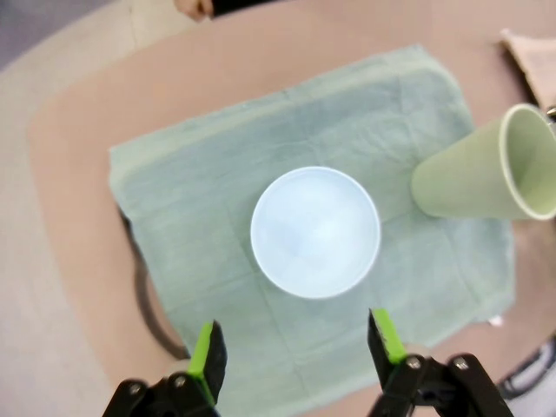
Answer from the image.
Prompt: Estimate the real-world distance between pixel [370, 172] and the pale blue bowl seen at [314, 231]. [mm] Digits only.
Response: 98

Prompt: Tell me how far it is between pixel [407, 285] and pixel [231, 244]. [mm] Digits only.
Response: 209

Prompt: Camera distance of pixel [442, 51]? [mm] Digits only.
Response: 385

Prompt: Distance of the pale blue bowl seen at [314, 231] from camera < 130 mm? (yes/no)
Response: No.

